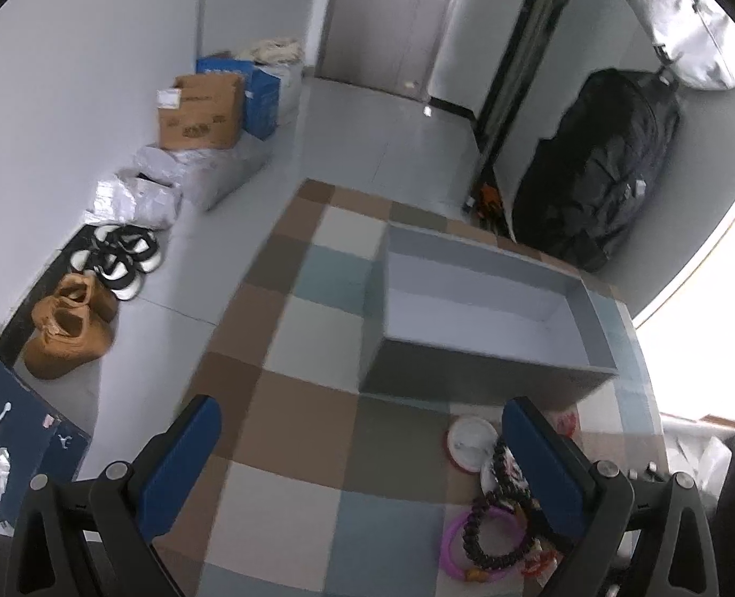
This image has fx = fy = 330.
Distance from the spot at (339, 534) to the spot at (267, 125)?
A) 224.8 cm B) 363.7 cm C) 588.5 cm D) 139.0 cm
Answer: D
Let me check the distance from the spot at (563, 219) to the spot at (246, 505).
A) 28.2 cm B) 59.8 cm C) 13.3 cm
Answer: B
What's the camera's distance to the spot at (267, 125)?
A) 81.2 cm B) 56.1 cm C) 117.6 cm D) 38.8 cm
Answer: C
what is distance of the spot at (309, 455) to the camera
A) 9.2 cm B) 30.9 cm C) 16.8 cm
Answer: C
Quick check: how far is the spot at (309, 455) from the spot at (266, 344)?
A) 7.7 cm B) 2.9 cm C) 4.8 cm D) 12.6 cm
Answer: A
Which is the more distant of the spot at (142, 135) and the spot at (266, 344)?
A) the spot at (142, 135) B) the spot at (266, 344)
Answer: A
